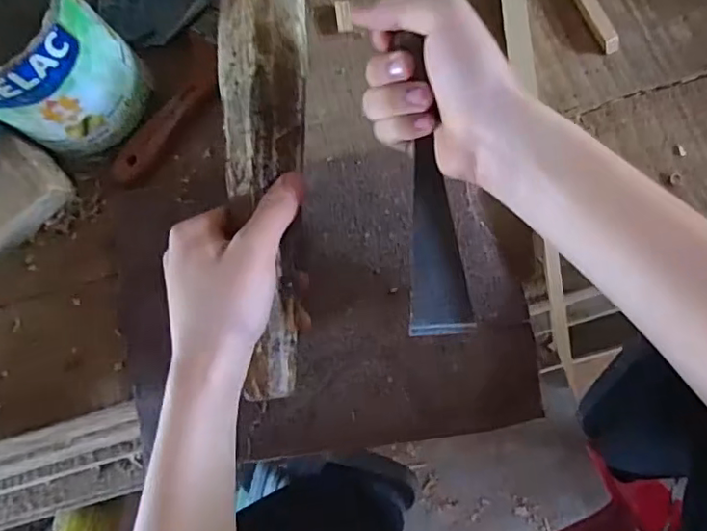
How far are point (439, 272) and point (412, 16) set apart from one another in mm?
135

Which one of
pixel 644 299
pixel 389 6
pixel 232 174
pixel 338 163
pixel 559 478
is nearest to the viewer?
pixel 644 299

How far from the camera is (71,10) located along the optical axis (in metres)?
0.383

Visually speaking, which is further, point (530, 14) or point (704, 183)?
point (530, 14)

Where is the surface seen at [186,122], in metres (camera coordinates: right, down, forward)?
(-0.124, -0.110, 0.455)

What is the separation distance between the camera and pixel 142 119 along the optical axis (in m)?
0.455

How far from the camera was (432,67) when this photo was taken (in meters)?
0.289

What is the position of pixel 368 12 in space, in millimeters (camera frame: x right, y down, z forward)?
(9, -137, 306)

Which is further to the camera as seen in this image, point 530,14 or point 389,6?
point 530,14

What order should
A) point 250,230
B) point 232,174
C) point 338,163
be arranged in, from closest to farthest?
1. point 250,230
2. point 232,174
3. point 338,163

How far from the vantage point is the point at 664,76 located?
0.368 m

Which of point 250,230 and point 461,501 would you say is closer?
point 250,230

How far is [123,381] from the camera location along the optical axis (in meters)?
0.423

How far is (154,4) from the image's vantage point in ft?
1.606

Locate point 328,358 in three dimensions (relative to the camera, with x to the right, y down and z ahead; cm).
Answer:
(-1.4, 6.1, 38.5)

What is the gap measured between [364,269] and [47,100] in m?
0.231

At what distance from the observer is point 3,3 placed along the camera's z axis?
423 millimetres

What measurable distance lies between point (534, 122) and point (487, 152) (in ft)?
0.089

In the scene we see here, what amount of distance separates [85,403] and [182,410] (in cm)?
14.9

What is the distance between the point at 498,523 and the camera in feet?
2.964

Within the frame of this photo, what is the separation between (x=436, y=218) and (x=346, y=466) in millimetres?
504

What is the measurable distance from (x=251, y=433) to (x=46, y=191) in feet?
0.733

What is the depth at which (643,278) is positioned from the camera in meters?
0.254
